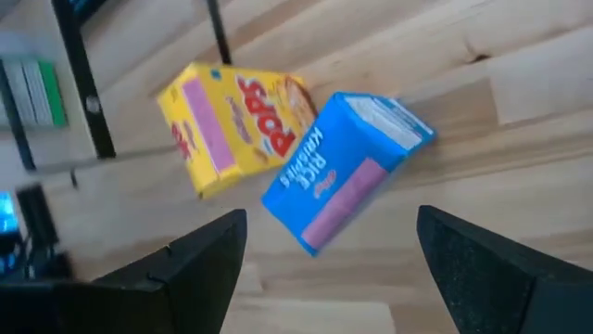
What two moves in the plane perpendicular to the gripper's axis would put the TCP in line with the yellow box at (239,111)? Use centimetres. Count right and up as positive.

[-5.0, 2.3]

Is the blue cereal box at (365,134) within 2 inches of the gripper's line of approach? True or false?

true

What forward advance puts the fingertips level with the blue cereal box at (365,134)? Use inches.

1.1

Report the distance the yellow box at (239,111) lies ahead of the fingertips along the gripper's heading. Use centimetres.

9.1

